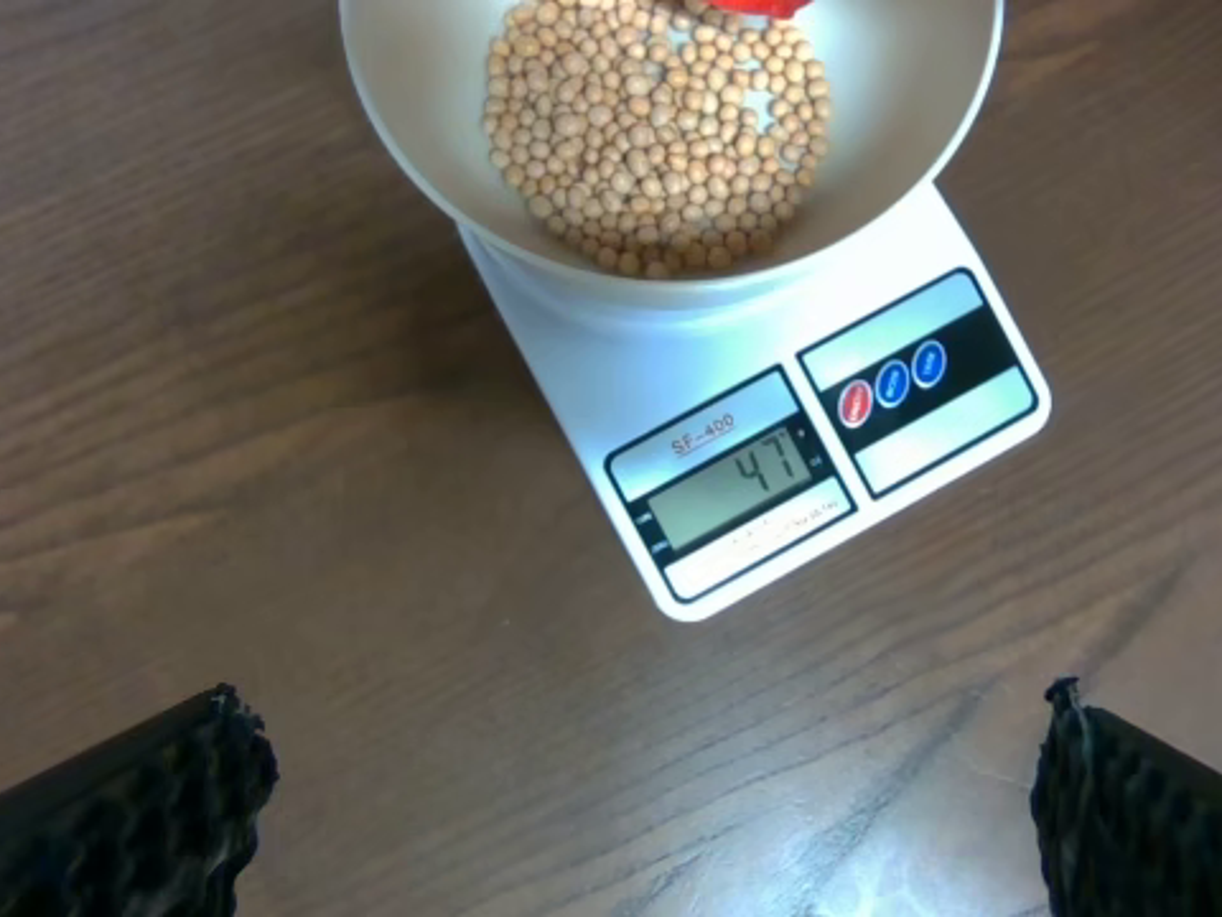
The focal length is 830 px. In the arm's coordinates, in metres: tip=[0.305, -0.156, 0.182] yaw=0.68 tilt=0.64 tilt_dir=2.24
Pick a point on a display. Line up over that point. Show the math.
Display: pixel (762, 472)
Going straight down, the gripper lands at: (651, 662)
Gap right in the image ≈ 0.035 m
Gap up in the image ≈ 0.063 m
Image right, in the arm's axes = (cos(yaw), sin(yaw)) = (cos(0.68), sin(0.68)) = (0.778, 0.629)
Image up, in the arm's axes = (-sin(yaw), cos(yaw)) = (-0.629, 0.778)
Move = gap right * image right + gap up * image up = 0.035 * (0.778, 0.629) + 0.063 * (-0.629, 0.778) = (-0.012, 0.071) m
Target = tip + move = (0.305, -0.156) + (-0.012, 0.071) = (0.293, -0.085) m
Length of the move = sqrt((-0.012)^2 + 0.071^2) = 0.072 m
Lined up to begin with (within 0.02 m)? 0.072 >= 0.02, so no
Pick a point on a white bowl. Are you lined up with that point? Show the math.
White bowl: pixel (910, 49)
Going straight down, the gripper lands at: (651, 662)
Gap right in the image ≈ 0.071 m
Gap up in the image ≈ 0.175 m
Image right, in the arm's axes = (cos(yaw), sin(yaw)) = (cos(0.68), sin(0.68)) = (0.778, 0.629)
Image up, in the arm's axes = (-sin(yaw), cos(yaw)) = (-0.629, 0.778)
Move = gap right * image right + gap up * image up = 0.071 * (0.778, 0.629) + 0.175 * (-0.629, 0.778) = (-0.055, 0.181) m
Target = tip + move = (0.305, -0.156) + (-0.055, 0.181) = (0.250, 0.025) m
Length of the move = sqrt((-0.055)^2 + 0.181^2) = 0.189 m
Lined up (within 0.02 m)? 0.189 >= 0.02, so no
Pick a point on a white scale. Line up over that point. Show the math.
White scale: pixel (772, 419)
Going straight down, the gripper lands at: (651, 662)
Gap right in the image ≈ 0.039 m
Gap up in the image ≈ 0.079 m
Image right, in the arm's axes = (cos(yaw), sin(yaw)) = (cos(0.68), sin(0.68)) = (0.778, 0.629)
Image up, in the arm's axes = (-sin(yaw), cos(yaw)) = (-0.629, 0.778)
Move = gap right * image right + gap up * image up = 0.039 * (0.778, 0.629) + 0.079 * (-0.629, 0.778) = (-0.019, 0.086) m
Target = tip + move = (0.305, -0.156) + (-0.019, 0.086) = (0.286, -0.070) m
Length of the move = sqrt((-0.019)^2 + 0.086^2) = 0.088 m
Lined up to begin with (within 0.02 m)? 0.088 >= 0.02, so no
